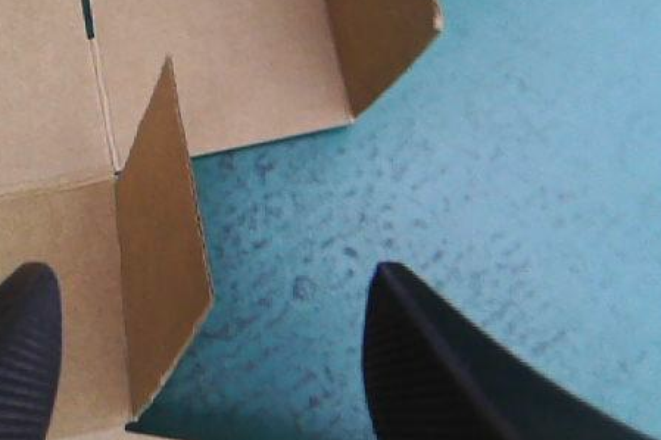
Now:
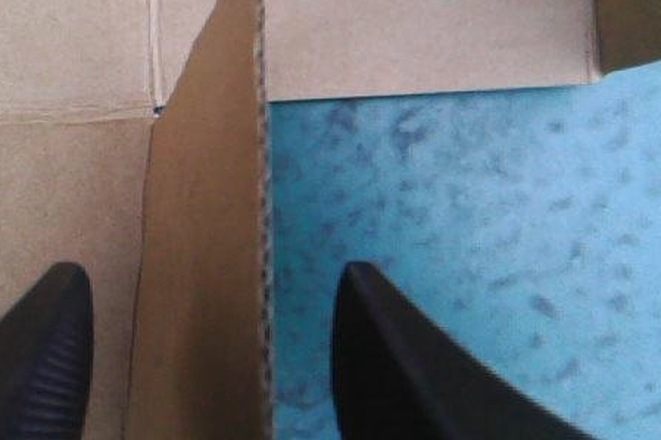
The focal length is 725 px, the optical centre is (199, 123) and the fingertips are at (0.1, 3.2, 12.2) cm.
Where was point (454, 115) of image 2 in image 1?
[287, 152]
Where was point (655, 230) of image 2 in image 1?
[399, 199]
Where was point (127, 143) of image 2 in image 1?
[101, 197]
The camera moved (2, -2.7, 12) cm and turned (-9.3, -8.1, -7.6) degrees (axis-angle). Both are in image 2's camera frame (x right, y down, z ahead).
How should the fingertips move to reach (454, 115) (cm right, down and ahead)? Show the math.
Same point in image 1: (287, 152)
Lens distortion: small
Corrected for the turn = (287, 152) rotated by (9.3, 8.1, 7.6) degrees = (397, 52)
Parallax in y = 52 - 115 = -63 px
Pixels from centre = 52 - 123 = -71 px
Depth = (focal length × move down - pixels from centre × move ahead) / parallax = (725 × (-2.7) - (-71) × 12) / (-63) = (-1957.5 - (-852)) / (-63) = -1105.5 / (-63) = 17.5 cm
Right of the camera = (x - centre x) × depth / focal length = (454 - 199) × 17.5 / 725 = 6.2 cm
Down from the camera = (y - centre y) × depth / focal length = (115 - 123) × 17.5 / 725 = -0.2 cm
From the fingertips = (right, down, depth) - fingertips = (6.2, -0.2, 17.5) - (0.1, 3.2, 12.2) = (6.1, -3.4, 5.3) cm
Would the fingertips close on that exact spot? no
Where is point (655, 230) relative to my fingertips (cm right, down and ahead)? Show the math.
Same point in image 1: (399, 199)
Lens distortion: small
Corrected for the turn = (399, 199) rotated by (9.3, 8.1, 7.6) degrees = (508, 116)
Parallax in x = 508 - 655 = -147 px
Pixels from centre = 508 - 199 = 309 px
Depth = (focal length × move right - pixels from centre × move ahead) / parallax = (725 × 2 - 309 × 12) / (-147) = (1450 - 3708) / (-147) = -2258 / (-147) = 15.4 cm
Right of the camera = (x - centre x) × depth / focal length = (655 - 199) × 15.4 / 725 = 9.7 cm
Down from the camera = (y - centre y) × depth / focal length = (230 - 123) × 15.4 / 725 = 2.3 cm
From the fingertips = (right, down, depth) - fingertips = (9.7, 2.3, 15.4) - (0.1, 3.2, 12.2) = (9.6, -0.9, 3.2) cm
Would the fingertips close on that exact spot? no
